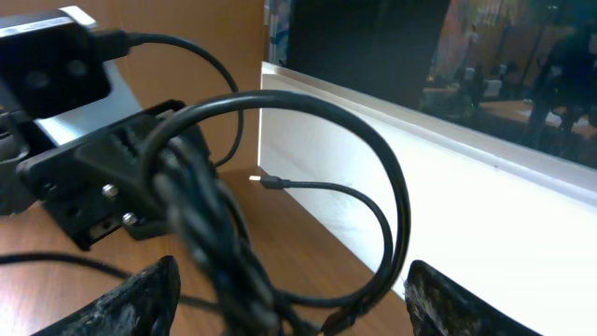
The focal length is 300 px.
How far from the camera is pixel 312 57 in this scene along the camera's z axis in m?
1.082

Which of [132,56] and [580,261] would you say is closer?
[580,261]

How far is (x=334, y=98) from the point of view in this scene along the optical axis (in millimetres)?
776

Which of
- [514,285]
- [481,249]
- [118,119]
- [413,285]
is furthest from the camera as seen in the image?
[481,249]

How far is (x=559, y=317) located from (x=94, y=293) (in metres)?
0.814

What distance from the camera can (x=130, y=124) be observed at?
0.183m

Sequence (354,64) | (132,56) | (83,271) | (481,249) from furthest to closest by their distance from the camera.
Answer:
(354,64), (132,56), (83,271), (481,249)

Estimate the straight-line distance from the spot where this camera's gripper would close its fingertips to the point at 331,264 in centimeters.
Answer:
70.1

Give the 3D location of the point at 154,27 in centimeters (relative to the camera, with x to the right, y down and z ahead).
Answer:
(-39.6, -38.8, 83.9)

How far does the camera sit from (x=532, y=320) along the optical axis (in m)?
0.454

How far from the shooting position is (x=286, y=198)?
1.023 m

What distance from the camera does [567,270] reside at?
15.97 inches

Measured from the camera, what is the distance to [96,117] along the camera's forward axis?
7.34 inches

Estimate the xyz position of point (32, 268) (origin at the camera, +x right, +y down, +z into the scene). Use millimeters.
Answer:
(-588, 227, 668)

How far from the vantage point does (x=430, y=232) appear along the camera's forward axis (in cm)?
58.3

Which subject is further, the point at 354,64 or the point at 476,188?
the point at 354,64

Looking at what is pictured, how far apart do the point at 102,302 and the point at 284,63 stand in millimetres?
1145

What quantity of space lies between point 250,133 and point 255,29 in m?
0.360

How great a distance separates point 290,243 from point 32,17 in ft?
2.406

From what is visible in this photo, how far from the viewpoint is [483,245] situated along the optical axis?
497 millimetres

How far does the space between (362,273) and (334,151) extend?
0.313 m

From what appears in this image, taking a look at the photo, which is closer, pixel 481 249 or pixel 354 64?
pixel 481 249

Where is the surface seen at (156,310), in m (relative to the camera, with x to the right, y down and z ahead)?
(-0.037, 0.038, 0.079)

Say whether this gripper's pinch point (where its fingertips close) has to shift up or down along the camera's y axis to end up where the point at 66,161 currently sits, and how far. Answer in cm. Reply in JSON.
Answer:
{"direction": "up", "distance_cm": 3.8}

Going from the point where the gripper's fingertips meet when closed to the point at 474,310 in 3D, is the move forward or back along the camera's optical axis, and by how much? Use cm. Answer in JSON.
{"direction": "back", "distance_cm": 3.2}

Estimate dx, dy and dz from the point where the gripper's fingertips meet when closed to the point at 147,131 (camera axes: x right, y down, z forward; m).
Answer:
(-0.088, -0.056, 0.084)

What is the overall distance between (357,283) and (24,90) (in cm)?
69.9
